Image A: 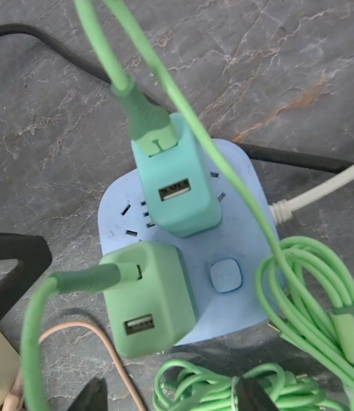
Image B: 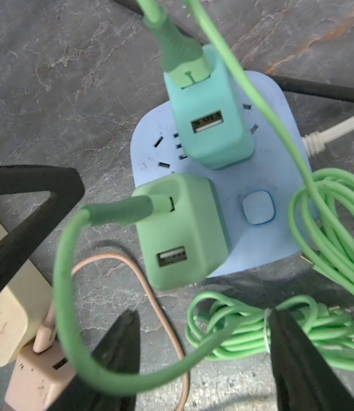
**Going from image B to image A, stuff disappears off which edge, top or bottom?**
bottom

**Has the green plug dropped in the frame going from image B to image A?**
yes

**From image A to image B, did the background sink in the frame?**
no

